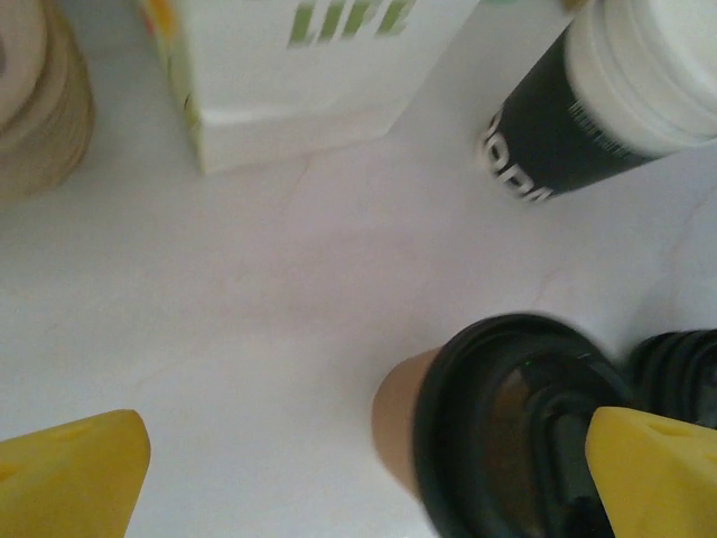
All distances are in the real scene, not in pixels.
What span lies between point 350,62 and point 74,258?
0.15m

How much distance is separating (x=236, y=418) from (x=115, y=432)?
128 millimetres

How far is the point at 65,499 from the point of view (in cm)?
7.1

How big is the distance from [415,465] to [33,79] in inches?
6.38

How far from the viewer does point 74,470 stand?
0.07 meters

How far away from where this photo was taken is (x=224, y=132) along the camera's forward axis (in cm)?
18.9

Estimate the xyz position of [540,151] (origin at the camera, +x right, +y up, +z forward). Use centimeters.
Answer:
(9.4, 6.0, 22.8)

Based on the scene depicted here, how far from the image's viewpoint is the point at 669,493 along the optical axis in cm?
7.1

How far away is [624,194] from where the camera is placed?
314 millimetres

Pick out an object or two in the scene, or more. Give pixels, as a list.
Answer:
- black band [562,126]

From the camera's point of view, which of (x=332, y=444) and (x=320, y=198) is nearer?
(x=332, y=444)

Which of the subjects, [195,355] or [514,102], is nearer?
[195,355]

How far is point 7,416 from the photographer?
180 mm

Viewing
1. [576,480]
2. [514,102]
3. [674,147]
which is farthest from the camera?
[514,102]

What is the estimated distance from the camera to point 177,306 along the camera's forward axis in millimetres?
209

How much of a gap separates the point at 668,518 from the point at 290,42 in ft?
0.52

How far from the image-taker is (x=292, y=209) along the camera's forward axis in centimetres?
23.7

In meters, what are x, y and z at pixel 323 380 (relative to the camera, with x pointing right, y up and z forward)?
(-0.018, -0.056, 0.222)
